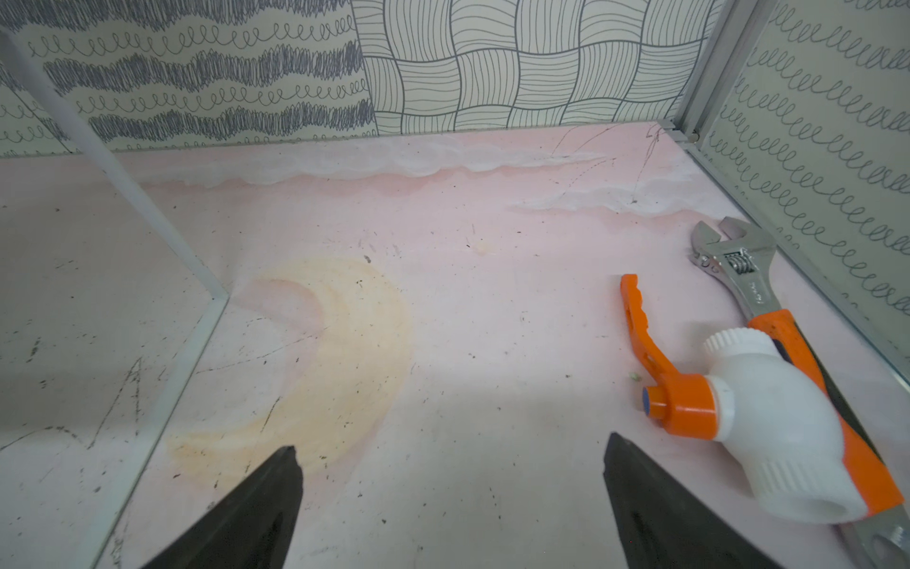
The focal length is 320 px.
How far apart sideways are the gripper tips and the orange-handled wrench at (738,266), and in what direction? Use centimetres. right by 19.5 cm
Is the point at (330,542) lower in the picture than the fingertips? yes
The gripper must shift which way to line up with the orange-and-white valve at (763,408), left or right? right
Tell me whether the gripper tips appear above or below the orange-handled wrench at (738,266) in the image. below
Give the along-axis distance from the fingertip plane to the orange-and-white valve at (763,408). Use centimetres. 3.7 cm
